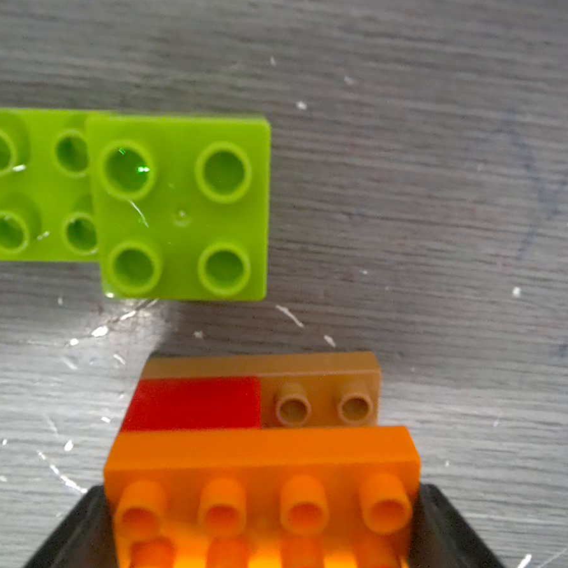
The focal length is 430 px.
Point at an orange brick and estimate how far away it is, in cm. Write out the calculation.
Location: (235, 506)
Endpoints: (114, 517), (412, 508)
Size in pixels = √((412 - 114)² + (517 - 508)²) = 298 px
Physical size ≈ 5.5 cm
Distance from the camera = focal length × physical size / size in pixels = 430 × 5.5 / 298 = 7.9 cm
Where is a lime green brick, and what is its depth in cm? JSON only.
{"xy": [142, 193], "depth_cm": 6.9}
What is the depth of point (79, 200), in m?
0.088
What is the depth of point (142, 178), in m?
0.071
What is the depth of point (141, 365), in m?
0.116
